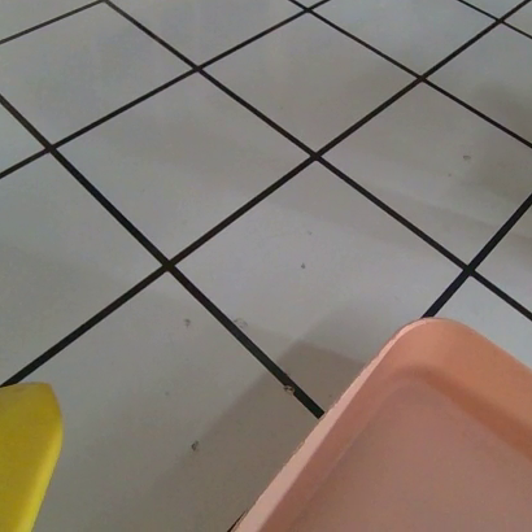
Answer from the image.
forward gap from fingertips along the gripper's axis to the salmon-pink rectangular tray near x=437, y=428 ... 7.4 cm.
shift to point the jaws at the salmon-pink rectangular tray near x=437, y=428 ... Right by 4.9 cm; down by 8.8 cm.
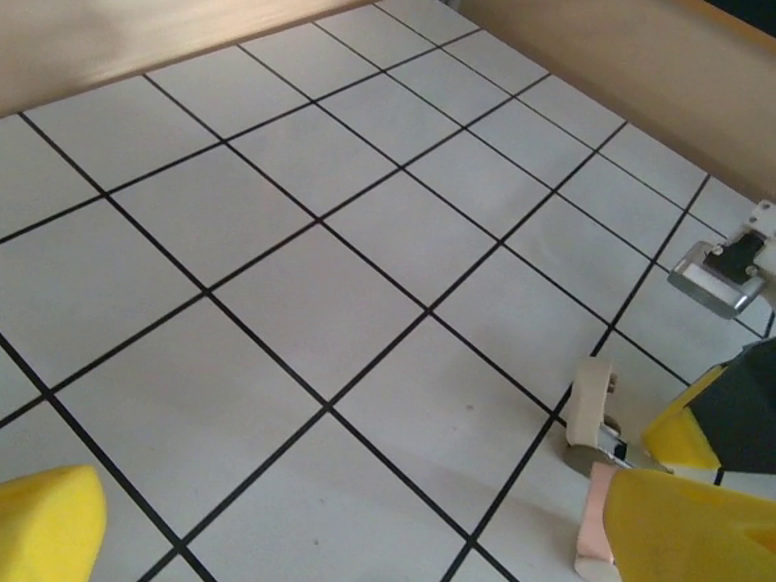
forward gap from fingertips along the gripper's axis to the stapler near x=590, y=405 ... 14.8 cm.
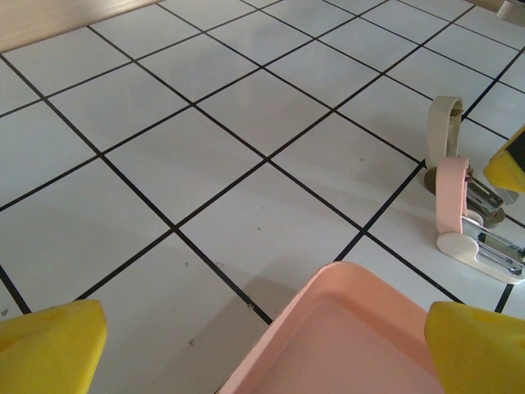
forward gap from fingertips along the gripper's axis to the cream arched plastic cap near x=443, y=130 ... 16.8 cm.
